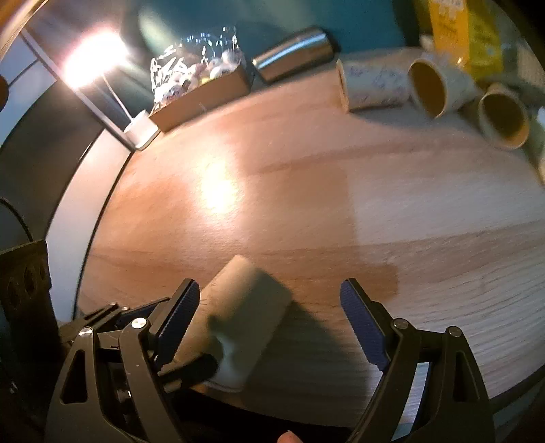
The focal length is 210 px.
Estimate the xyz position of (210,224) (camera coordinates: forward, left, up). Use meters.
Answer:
(0.241, 0.070, -0.001)

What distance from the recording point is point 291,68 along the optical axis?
328mm

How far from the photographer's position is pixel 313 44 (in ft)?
0.933

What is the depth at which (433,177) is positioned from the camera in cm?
15.5

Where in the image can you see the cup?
[238,317]

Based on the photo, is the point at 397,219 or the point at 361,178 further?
the point at 361,178

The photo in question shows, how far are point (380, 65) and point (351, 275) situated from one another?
243 mm

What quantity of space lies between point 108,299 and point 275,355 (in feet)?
1.016

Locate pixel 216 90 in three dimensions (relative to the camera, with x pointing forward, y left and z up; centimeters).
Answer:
(36.5, 11.0, 27.7)

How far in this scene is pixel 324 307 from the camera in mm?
151

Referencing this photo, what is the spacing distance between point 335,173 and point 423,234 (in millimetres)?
106

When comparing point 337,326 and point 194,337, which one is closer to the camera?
point 194,337

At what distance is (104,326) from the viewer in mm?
114

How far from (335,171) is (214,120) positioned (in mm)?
286

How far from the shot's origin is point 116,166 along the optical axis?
476 millimetres

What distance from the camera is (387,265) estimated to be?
5.68 inches

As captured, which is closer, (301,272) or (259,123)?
(301,272)

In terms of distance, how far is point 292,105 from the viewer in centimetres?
29.4
